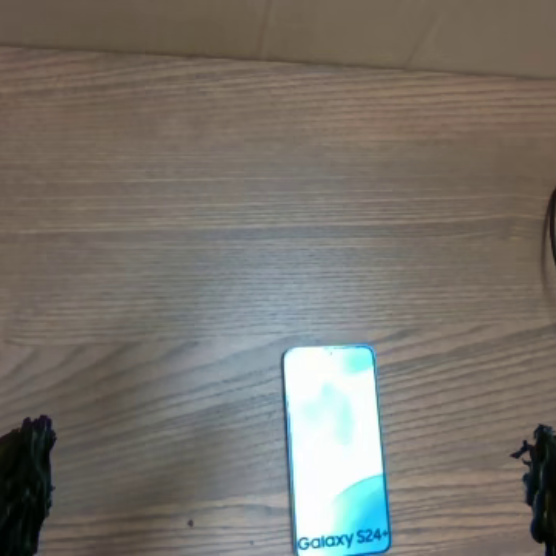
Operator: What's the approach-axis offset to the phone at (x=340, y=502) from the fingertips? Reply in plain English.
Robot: The approach-axis offset between the TCP and the phone is 19.5 cm.
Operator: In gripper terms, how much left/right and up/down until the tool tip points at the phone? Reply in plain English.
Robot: Relative to where the gripper currently aims, the phone lies 3.5 cm to the right and 24.6 cm down.
